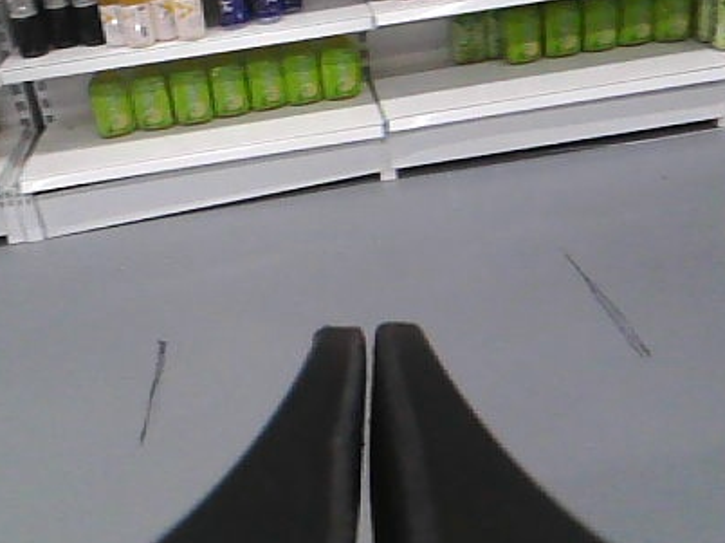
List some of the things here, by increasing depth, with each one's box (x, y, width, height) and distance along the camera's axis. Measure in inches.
- white shelf: [22, 90, 360, 103]; 88.4 in
- green bottle: [88, 70, 47, 69]; 88.5 in

